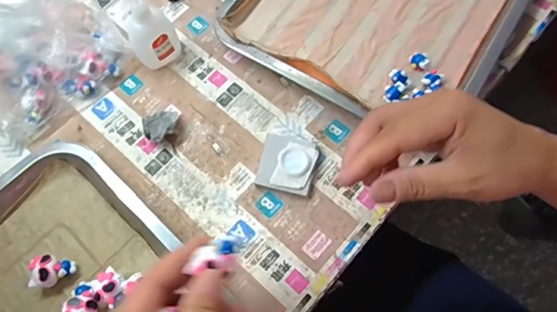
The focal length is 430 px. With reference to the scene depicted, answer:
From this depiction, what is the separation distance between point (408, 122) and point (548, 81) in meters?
1.074

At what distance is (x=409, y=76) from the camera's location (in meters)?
0.423

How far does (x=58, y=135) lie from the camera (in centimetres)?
42.1

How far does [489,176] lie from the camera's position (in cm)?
25.7

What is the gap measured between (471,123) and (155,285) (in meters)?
0.214

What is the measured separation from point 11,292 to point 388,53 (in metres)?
0.409

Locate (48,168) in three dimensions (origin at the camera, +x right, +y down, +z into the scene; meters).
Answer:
(-0.211, 0.011, 0.396)

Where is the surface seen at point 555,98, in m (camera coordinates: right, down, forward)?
(0.727, -0.150, 1.136)

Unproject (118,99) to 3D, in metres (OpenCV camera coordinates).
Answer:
(-0.160, -0.057, 0.433)

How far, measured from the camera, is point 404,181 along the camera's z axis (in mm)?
267

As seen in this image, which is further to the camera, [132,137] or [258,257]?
[132,137]

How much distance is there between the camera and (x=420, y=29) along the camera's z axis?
44.9 cm

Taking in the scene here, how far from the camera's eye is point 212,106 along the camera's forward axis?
1.399 ft

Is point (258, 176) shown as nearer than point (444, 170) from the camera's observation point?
No

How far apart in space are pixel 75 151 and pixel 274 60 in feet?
0.662

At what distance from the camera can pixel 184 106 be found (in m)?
0.428

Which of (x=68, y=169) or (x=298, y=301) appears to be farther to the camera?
(x=68, y=169)

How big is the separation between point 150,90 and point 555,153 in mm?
349

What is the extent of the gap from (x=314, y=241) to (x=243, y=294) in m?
0.074

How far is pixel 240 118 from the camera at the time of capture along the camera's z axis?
1.382 ft

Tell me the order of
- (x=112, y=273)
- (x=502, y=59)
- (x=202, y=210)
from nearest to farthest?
(x=112, y=273) < (x=202, y=210) < (x=502, y=59)

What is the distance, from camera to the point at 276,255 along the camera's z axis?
0.368m

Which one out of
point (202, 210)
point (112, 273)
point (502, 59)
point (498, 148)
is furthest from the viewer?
point (502, 59)
